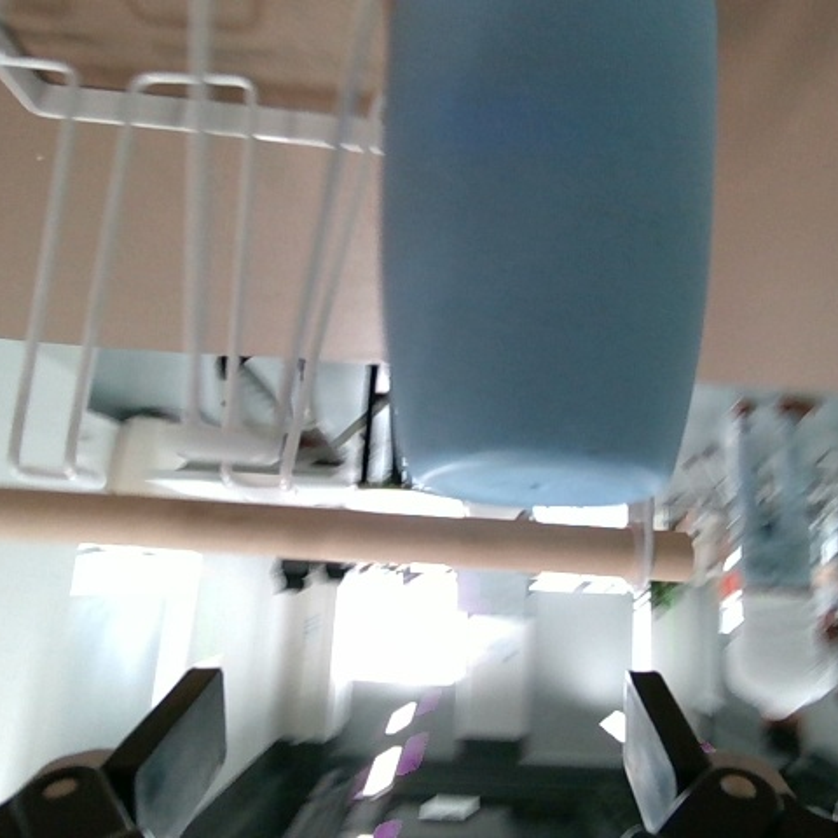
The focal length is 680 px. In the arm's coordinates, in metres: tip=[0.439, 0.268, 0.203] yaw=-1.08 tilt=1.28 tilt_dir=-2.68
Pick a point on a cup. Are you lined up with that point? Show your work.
Cup: at (543, 245)
Going straight down, the gripper lands at: (438, 553)
Gap right in the image ≈ 0.019 m
Gap up in the image ≈ 0.063 m
Image right, in the arm's axes = (cos(yaw), sin(yaw)) = (cos(-1.08), sin(-1.08)) = (0.471, -0.882)
Image up, in the arm's axes = (-sin(yaw), cos(yaw)) = (0.882, 0.471)
Move = gap right × image right + gap up × image up = 0.019 × (0.471, -0.882) + 0.063 × (0.882, 0.471) = (0.065, 0.013) m
Goal = tip + move = (0.439, 0.268) + (0.065, 0.013) = (0.504, 0.281) m
Length of the move = √(0.065² + 0.013²) = 0.066 m
Lined up (within 0.02 m)? 0.066 ≥ 0.02, so no
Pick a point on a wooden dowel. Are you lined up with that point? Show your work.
Wooden dowel: at (257, 524)
Going straight down, the gripper lands at: (438, 553)
Gap right in the image ≈ -0.045 m
Gap up in the image ≈ 0.006 m
Image right, in the arm's axes = (cos(yaw), sin(yaw)) = (cos(-1.08), sin(-1.08)) = (0.471, -0.882)
Image up, in the arm's axes = (-sin(yaw), cos(yaw)) = (0.882, 0.471)
Move = gap right × image right + gap up × image up = -0.045 × (0.471, -0.882) + 0.006 × (0.882, 0.471) = (-0.016, 0.043) m
Goal = tip + move = (0.439, 0.268) + (-0.016, 0.043) = (0.423, 0.311) m
Length of the move = √((-0.016)² + 0.043²) = 0.046 m
Lined up (within 0.02 m)? 0.046 ≥ 0.02, so no
